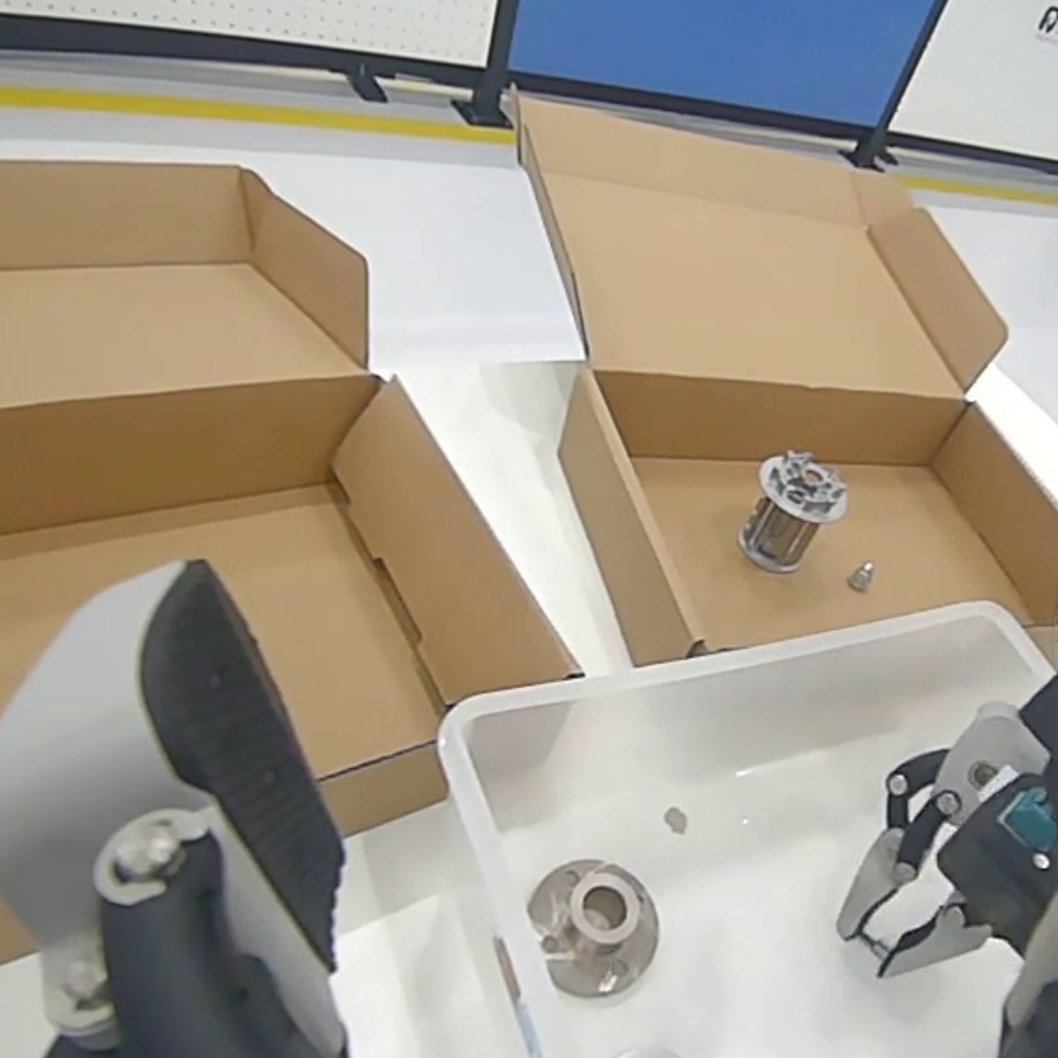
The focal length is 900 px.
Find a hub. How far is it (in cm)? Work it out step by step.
Pixel: (594, 921)
Edges: (575, 861), (619, 996)
Apparent size = √((619 - 575)² + (996 - 861)²) = 142 px
Real size ≈ 5.8 cm
Distance = focal length · real size / apparent size = 900 · 5.8 / 142 = 36.8 cm
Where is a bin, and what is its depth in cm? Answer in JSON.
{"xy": [737, 666], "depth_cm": 39.2}
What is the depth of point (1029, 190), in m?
3.10
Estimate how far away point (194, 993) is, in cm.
7.5
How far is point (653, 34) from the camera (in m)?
2.15
